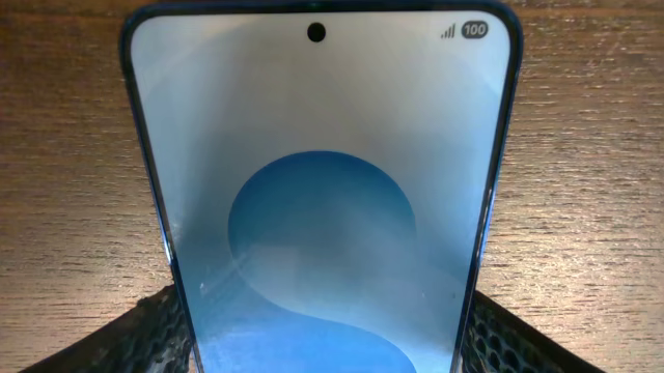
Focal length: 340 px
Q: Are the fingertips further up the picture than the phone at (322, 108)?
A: no
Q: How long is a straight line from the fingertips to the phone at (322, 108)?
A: approx. 5.8 centimetres
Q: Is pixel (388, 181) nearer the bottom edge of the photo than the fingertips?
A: no
